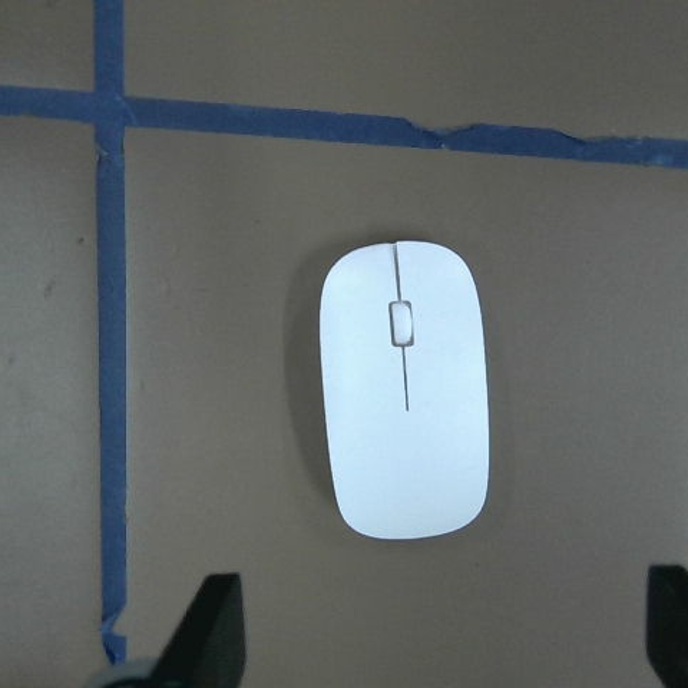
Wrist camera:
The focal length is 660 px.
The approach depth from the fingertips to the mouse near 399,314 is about 3 in.
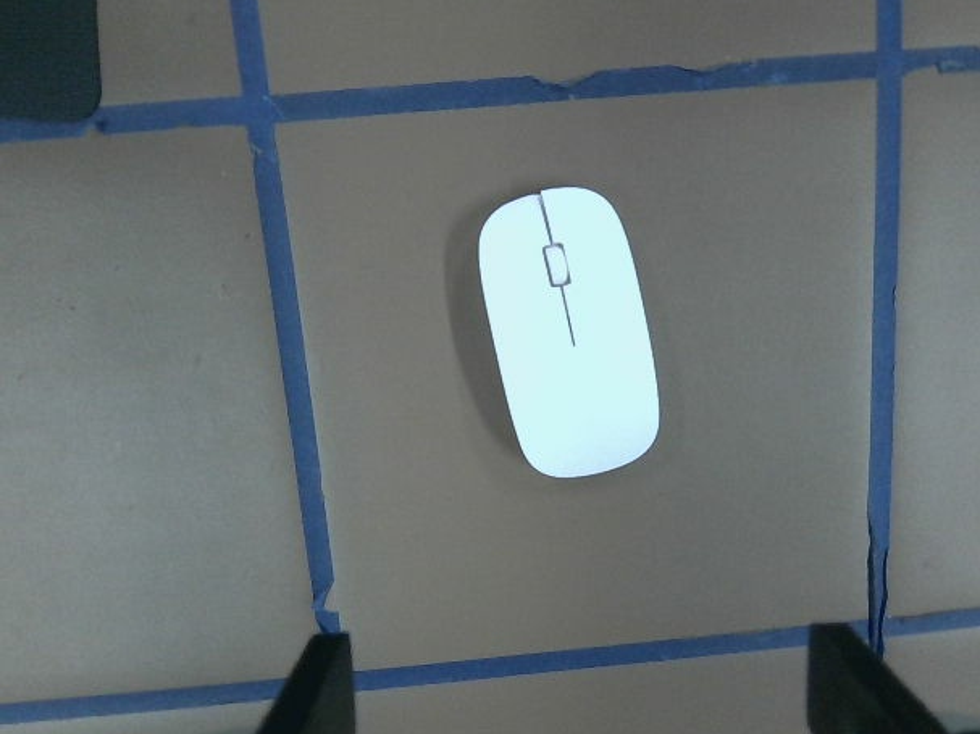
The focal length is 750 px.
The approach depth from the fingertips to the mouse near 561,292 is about 5 in.
